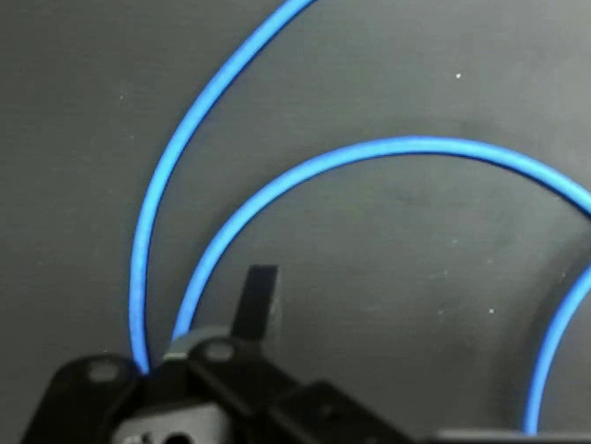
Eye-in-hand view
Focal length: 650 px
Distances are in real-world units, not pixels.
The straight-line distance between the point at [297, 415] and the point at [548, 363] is 7 in.
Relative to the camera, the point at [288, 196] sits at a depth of 10 in.
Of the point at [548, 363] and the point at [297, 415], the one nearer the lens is the point at [297, 415].
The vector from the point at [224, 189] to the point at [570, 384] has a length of 6 in.
